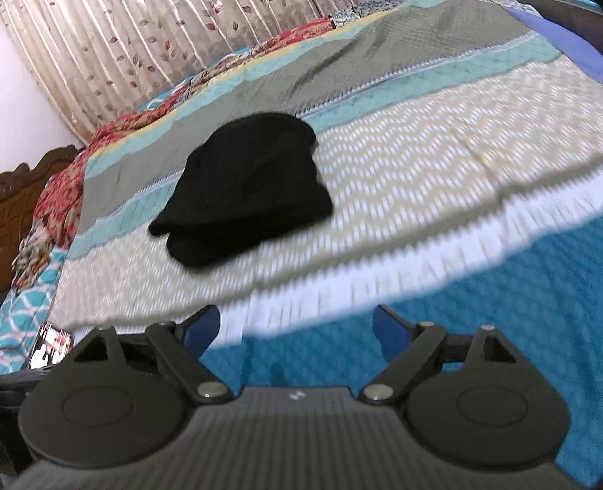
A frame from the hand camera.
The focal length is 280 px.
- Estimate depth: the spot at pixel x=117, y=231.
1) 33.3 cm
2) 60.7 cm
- 2
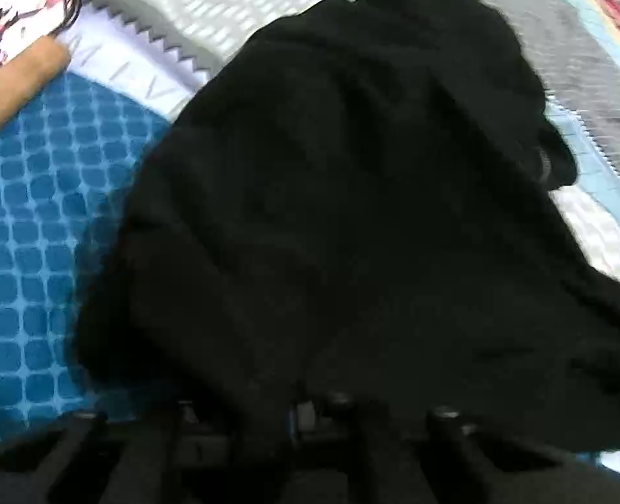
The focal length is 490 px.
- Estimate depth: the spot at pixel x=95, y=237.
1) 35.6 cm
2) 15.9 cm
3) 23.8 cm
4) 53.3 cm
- 2
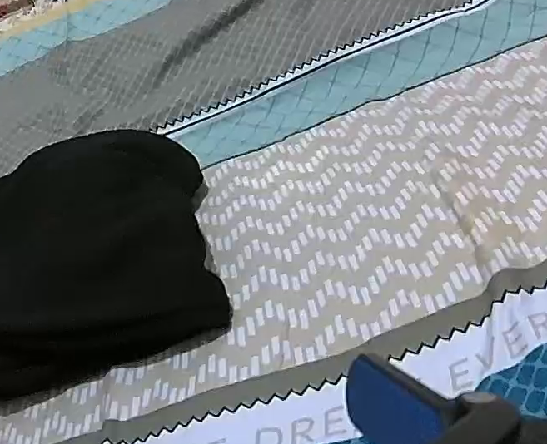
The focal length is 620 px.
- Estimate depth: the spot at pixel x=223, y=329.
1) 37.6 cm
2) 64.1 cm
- 1
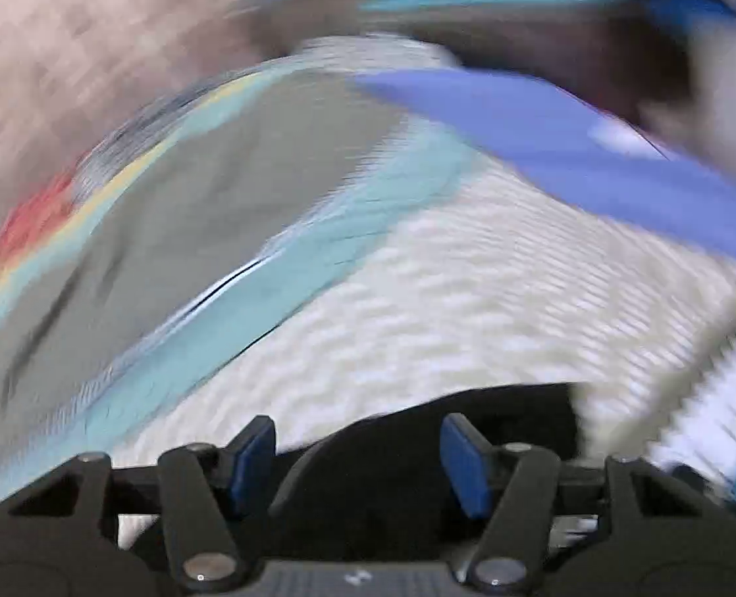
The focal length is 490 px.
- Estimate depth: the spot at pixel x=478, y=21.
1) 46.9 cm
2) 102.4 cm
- 1
